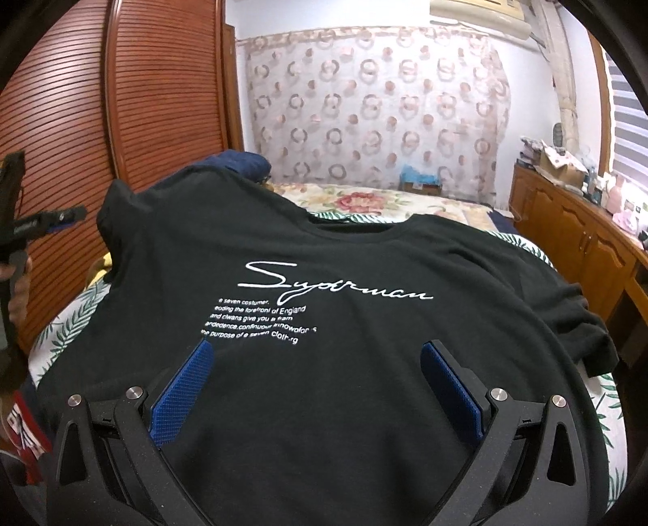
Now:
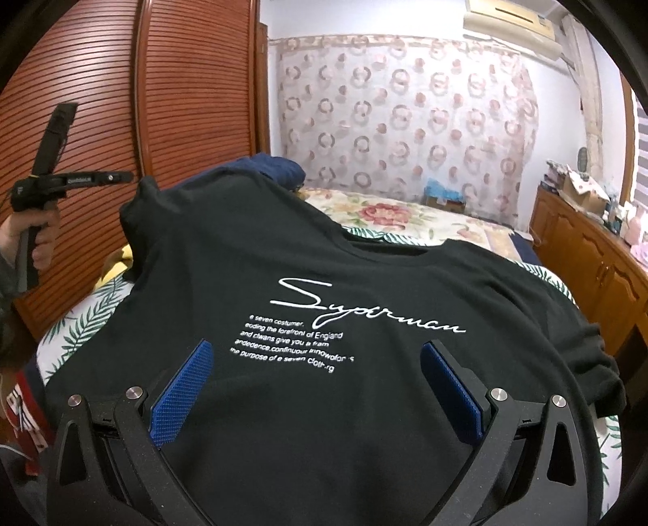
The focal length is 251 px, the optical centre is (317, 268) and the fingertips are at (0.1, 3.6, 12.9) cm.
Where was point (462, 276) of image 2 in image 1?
[426, 246]
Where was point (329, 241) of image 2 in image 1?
[294, 225]
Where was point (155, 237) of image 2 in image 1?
[129, 237]
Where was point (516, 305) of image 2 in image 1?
[484, 269]
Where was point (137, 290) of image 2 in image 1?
[115, 287]
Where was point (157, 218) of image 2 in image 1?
[130, 219]
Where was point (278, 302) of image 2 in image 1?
[245, 284]
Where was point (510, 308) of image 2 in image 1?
[478, 272]
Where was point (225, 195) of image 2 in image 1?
[192, 191]
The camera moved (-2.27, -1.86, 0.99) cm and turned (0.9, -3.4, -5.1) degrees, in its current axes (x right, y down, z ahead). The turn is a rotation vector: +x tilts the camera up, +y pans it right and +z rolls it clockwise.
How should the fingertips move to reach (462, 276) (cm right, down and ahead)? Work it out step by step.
Match in image 1: (426, 246)
Lens distortion: too large to triangulate
Depth ≈ 27.3 cm
Right of the camera ≈ 18.1 cm
Down from the camera ≈ 1.0 cm
From the fingertips = (right, down, depth) − fingertips = (18.1, 1.0, 27.3) − (0.1, 3.6, 12.9) = (18.0, -2.6, 14.4) cm
Between the fingers? no
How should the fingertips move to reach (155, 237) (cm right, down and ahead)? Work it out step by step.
Match in image 1: (129, 237)
Lens distortion: too large to triangulate
Depth ≈ 24.1 cm
Right of the camera ≈ -18.4 cm
Down from the camera ≈ -3.6 cm
From the fingertips = (right, down, depth) − fingertips = (-18.4, -3.6, 24.1) − (0.1, 3.6, 12.9) = (-18.5, -7.2, 11.2) cm
Between the fingers? no
